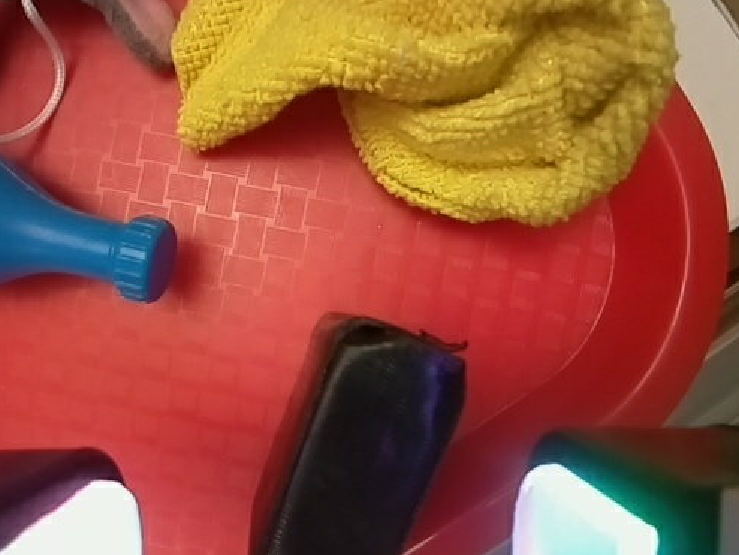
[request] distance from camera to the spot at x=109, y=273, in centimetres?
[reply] roughly 9.1 centimetres
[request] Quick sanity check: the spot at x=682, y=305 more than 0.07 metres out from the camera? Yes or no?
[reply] yes
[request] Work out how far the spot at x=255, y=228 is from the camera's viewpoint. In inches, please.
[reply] roughly 4.6 inches
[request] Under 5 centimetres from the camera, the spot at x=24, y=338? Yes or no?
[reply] no
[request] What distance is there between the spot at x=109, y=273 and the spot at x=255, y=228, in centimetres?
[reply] roughly 3.7 centimetres
